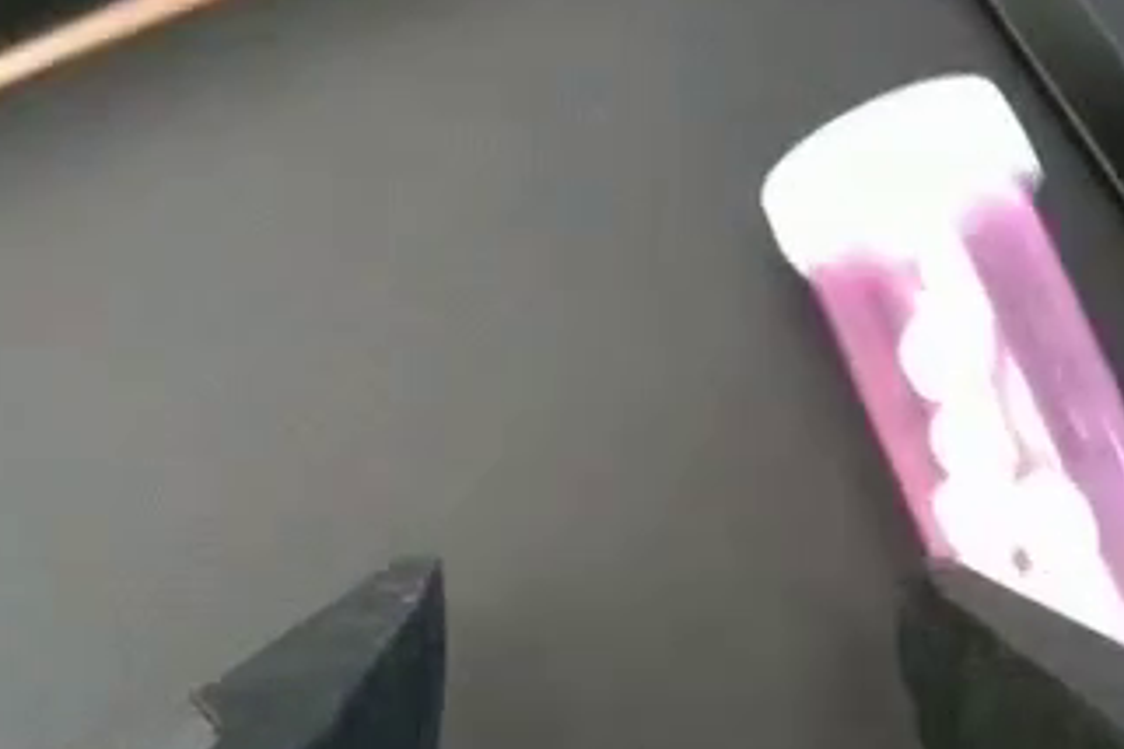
1. real length of the white cap?
Roughly 29 mm
2. What's the distance to the white cap from the camera position?
Roughly 119 mm
3. need width of the white cap
Roughly 15 mm
